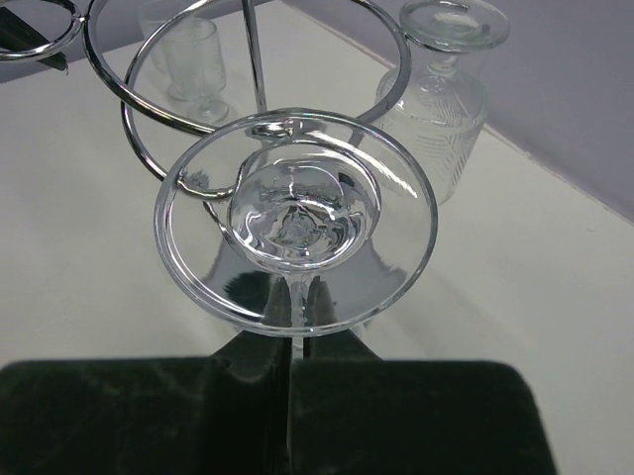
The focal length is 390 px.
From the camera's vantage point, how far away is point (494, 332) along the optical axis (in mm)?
346

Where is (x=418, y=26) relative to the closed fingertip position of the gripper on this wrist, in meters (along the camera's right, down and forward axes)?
(0.056, -0.128, 0.047)

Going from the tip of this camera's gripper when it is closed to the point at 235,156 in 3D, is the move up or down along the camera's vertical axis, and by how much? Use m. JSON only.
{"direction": "up", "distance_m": 0.046}

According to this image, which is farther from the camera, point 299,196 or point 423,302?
point 423,302

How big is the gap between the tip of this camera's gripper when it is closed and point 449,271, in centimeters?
27.2

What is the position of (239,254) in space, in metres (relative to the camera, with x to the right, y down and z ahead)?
(-0.024, 0.004, 0.114)

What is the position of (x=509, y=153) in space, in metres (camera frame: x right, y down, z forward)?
(0.241, -0.109, 0.491)

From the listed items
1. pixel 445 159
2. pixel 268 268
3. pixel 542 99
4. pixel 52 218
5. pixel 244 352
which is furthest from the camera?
pixel 542 99

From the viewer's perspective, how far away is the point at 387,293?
11.5cm

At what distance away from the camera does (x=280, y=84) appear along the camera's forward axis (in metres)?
0.582

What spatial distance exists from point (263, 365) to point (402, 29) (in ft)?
0.624

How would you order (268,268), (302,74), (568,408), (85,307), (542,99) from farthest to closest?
1. (302,74)
2. (542,99)
3. (85,307)
4. (568,408)
5. (268,268)

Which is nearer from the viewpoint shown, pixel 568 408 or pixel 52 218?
pixel 568 408

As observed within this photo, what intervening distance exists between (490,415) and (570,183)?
523mm

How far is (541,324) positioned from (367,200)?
30.8 cm

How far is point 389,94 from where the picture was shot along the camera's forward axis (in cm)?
17.2

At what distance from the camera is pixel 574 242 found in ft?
1.336

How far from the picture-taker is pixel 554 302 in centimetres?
36.5

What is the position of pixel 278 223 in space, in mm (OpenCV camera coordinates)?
(-12, -5, 119)

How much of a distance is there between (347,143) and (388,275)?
4.5cm

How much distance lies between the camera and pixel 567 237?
1.351ft

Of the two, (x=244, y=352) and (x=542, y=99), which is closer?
(x=244, y=352)

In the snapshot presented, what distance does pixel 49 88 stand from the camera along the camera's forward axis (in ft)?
1.886

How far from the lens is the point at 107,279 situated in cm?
37.7

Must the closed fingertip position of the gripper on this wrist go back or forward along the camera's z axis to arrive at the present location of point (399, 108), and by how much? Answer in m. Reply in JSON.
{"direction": "forward", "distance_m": 0.073}

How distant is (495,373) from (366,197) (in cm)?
9.4

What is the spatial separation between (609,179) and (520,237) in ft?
0.437
